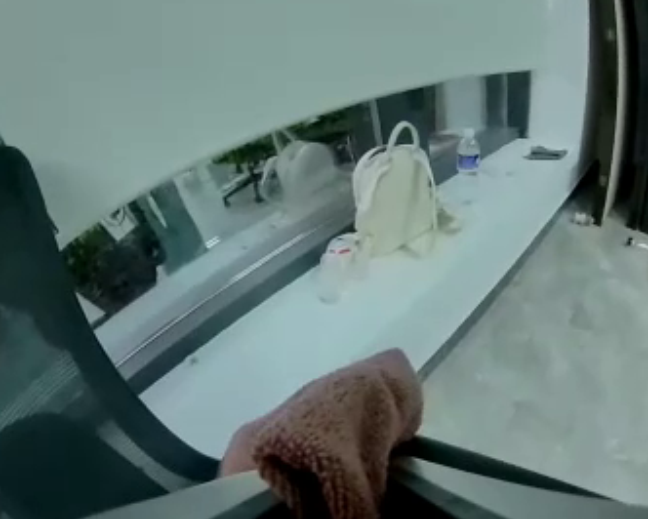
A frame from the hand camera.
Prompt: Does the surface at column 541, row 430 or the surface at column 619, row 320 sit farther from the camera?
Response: surface at column 619, row 320

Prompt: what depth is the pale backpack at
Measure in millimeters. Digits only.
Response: 676

